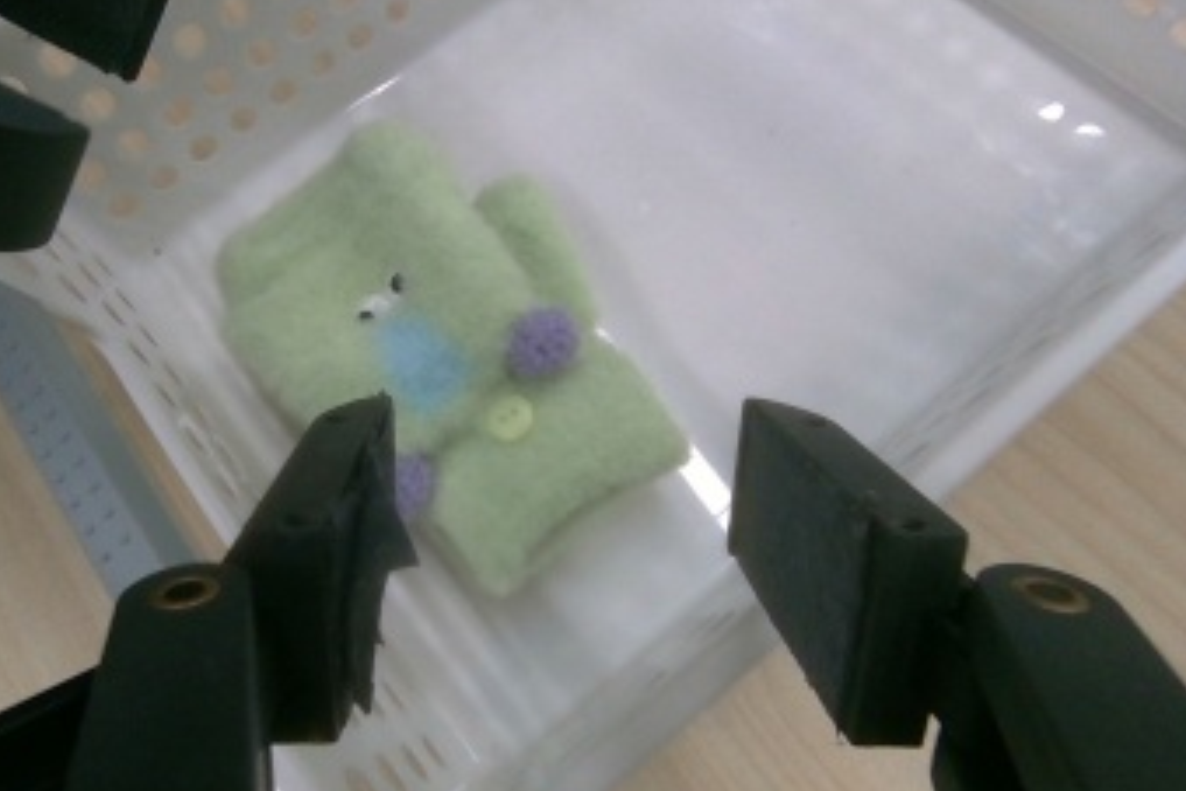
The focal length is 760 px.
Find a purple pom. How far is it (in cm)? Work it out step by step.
Pixel: (544, 330)
Opposite edges: (512, 343), (579, 343)
Size in pixels = 579 − 512 = 67 px
True size ≈ 1.5 cm
Depth = focal length × true size / size in pixels = 760 × 1.5 / 67 = 17.0 cm
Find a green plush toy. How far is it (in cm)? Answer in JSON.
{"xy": [407, 292], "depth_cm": 17.8}
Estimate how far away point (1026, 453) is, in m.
0.193
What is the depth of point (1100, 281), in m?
0.176
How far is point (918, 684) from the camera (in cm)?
7.2
